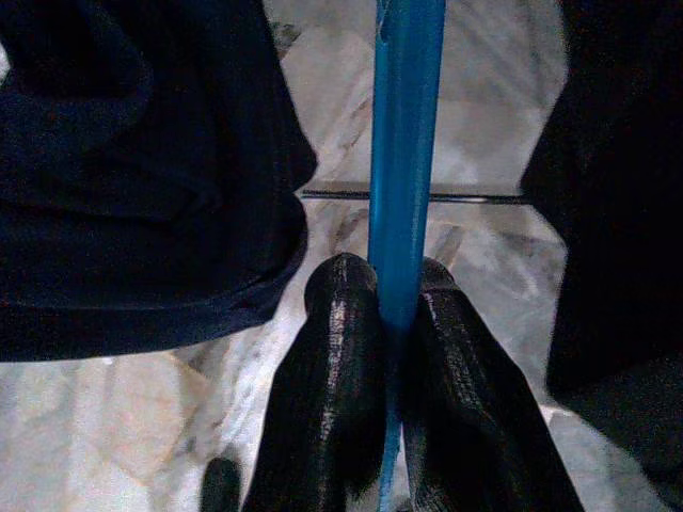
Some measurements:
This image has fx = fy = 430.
Where along the depth axis is the spot at pixel column 481, row 161, counting from the camera?
=> About 886mm.
The spot at pixel column 258, row 390 — depth?
=> Around 791mm.
i need the depth for the spot at pixel column 502, row 150
=> Depth: 885mm.
Find the distance between the spot at pixel column 394, row 269 and the camera.
=> It's 71mm away.
